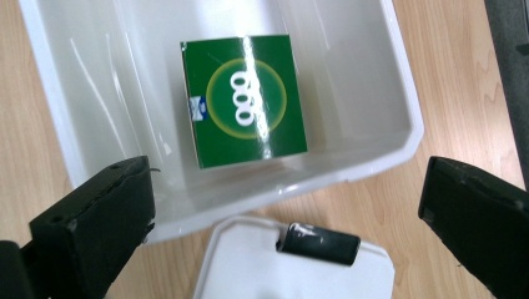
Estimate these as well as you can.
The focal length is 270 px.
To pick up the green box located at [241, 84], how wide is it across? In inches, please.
The green box located at [241, 84] has a width of 2.9 inches.
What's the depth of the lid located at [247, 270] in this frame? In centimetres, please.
The estimated depth of the lid located at [247, 270] from the camera is 23.0 centimetres.
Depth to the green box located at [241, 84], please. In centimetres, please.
The green box located at [241, 84] lies at roughly 18.2 centimetres from the camera.
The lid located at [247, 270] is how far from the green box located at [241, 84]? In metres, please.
The distance of the green box located at [241, 84] from the lid located at [247, 270] is about 0.155 metres.
